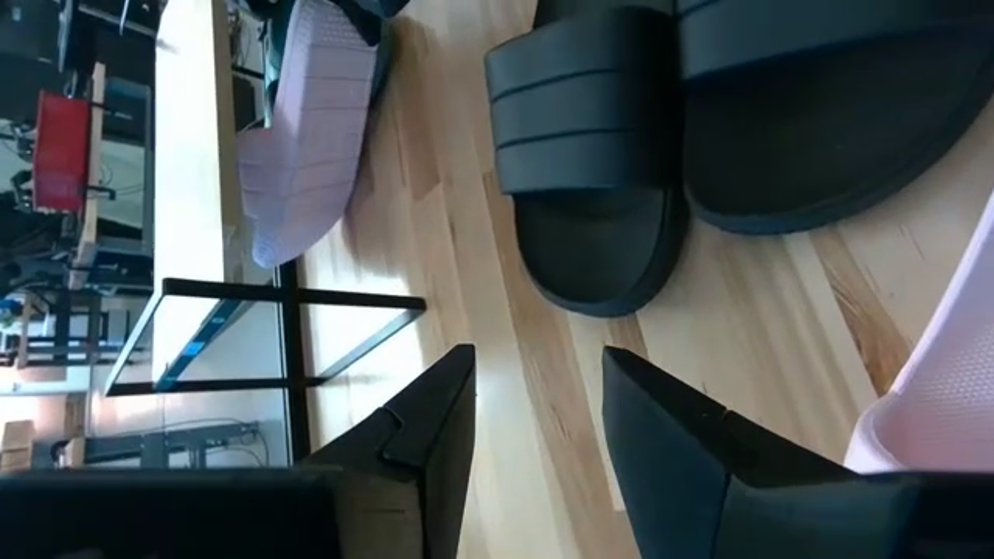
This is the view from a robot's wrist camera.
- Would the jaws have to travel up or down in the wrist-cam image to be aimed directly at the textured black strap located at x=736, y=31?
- Up
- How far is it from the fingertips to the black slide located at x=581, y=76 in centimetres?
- 16.3 centimeters
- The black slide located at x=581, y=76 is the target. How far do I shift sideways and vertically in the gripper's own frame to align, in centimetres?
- Right: 2.6 centimeters; up: 6.6 centimeters
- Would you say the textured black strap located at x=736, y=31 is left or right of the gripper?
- Right
